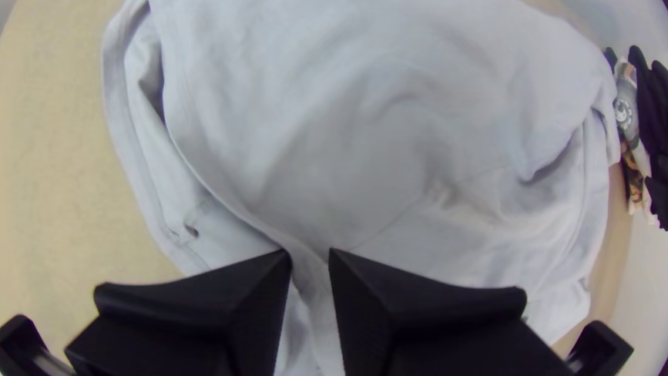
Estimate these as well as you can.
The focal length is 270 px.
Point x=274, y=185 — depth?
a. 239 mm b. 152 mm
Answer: b.
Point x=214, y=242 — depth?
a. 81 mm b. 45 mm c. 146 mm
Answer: c.
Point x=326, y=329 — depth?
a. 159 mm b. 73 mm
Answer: a.
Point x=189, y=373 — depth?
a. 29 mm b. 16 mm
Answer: a.
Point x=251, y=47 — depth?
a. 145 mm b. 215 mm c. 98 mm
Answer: a.
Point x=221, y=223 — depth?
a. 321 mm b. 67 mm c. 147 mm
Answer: c.
